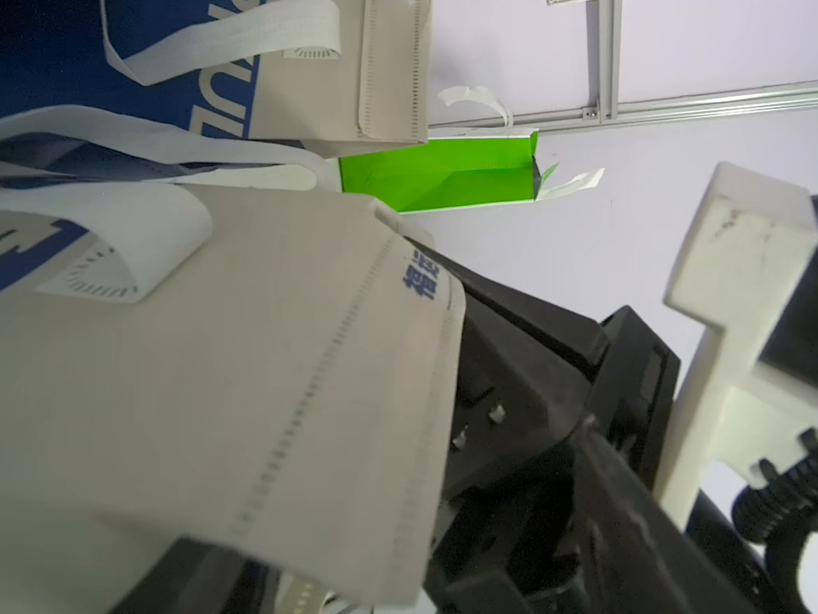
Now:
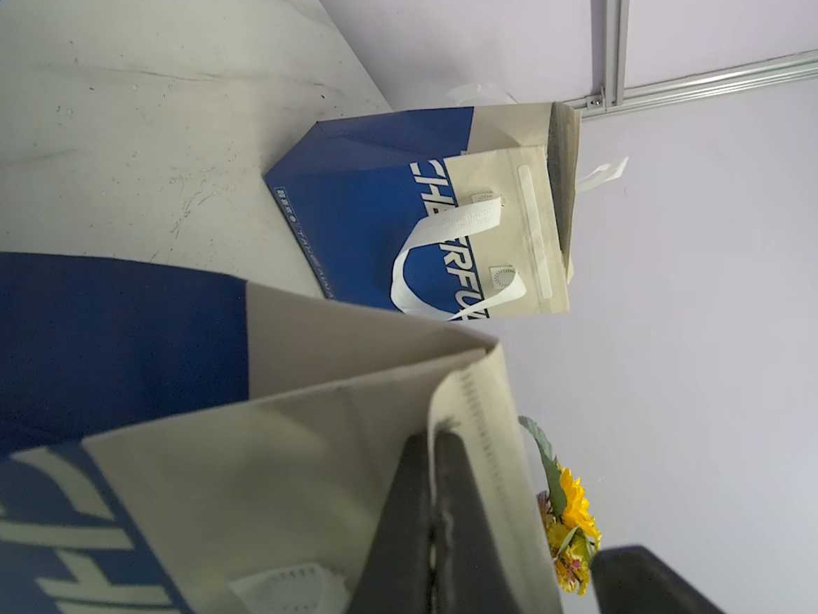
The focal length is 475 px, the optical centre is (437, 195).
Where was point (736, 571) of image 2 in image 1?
hidden
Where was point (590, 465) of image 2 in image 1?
hidden
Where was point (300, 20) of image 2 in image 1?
hidden
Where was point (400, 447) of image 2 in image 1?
moved
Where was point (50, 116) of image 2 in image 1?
hidden
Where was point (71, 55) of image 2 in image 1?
hidden
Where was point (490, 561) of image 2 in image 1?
on the gripper
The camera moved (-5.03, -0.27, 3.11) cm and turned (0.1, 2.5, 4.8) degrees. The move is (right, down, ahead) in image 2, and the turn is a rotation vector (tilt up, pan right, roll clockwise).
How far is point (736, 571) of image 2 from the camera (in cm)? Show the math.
In image 1: hidden, so can't triangulate
Depth ≈ 60.7 cm
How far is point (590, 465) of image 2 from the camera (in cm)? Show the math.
In image 1: hidden, so can't triangulate
Depth ≈ 69.5 cm
